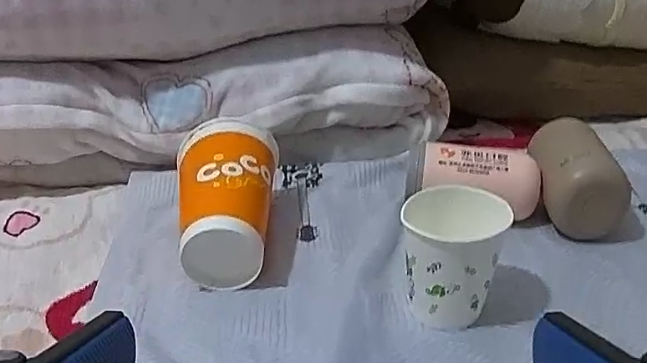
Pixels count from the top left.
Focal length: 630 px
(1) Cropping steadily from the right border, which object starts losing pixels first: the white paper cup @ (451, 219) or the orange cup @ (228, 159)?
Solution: the white paper cup
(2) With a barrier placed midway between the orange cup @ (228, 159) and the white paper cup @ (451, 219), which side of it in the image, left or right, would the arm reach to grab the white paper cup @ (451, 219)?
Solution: right
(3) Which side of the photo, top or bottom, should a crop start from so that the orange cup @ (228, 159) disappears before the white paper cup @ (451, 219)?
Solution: top
